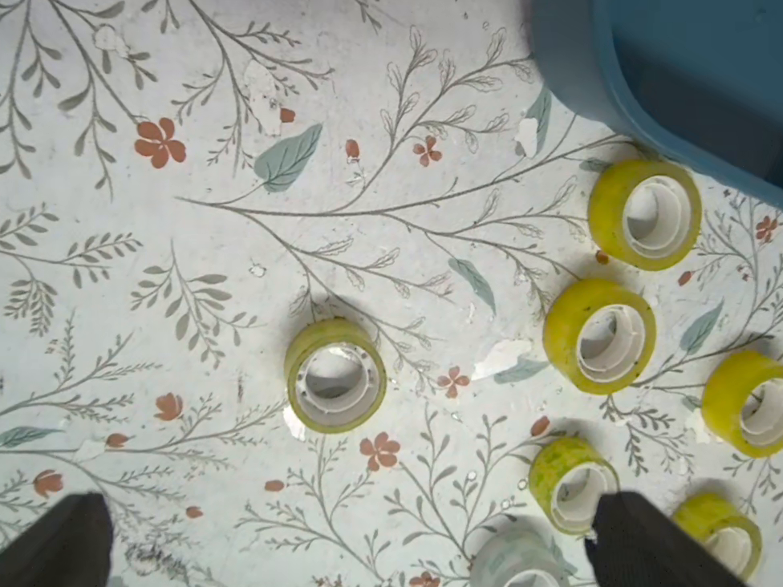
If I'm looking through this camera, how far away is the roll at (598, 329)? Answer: The camera is 0.267 meters from the roll at (598, 329).
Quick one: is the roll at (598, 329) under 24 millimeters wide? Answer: no
